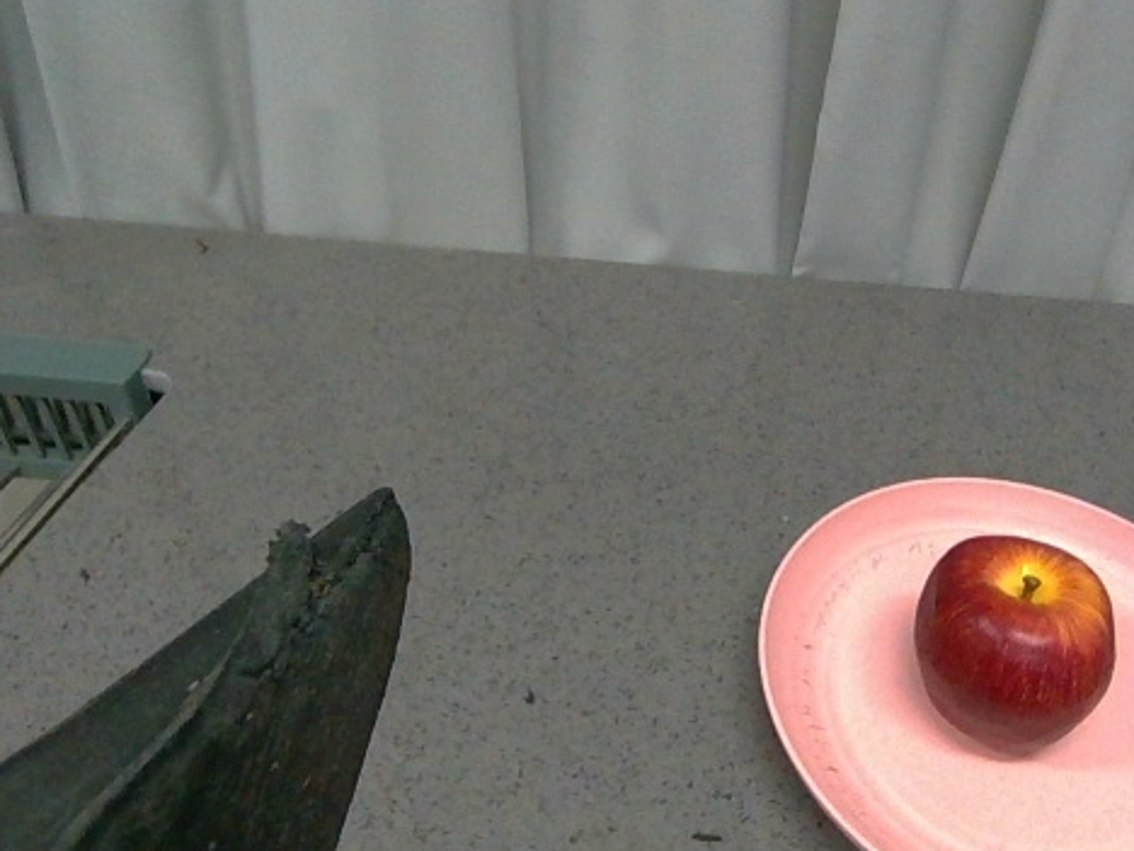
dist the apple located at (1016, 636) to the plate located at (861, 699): 8.1 centimeters
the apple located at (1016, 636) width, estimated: 7.4 centimeters
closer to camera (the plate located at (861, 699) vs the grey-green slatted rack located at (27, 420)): The plate
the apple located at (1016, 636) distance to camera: 35.8 centimeters
